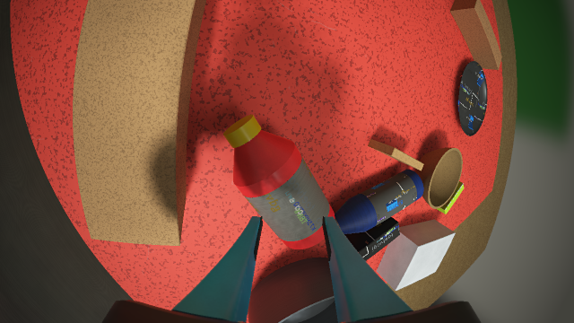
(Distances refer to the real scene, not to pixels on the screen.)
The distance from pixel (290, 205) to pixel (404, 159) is 154mm.
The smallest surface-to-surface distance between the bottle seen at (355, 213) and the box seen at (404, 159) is 9mm.
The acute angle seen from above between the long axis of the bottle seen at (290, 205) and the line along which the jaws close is 60 deg.
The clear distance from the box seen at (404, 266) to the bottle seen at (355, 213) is 71mm.
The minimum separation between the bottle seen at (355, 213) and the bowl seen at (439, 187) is 13mm.
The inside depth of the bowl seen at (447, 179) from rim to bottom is 44mm.
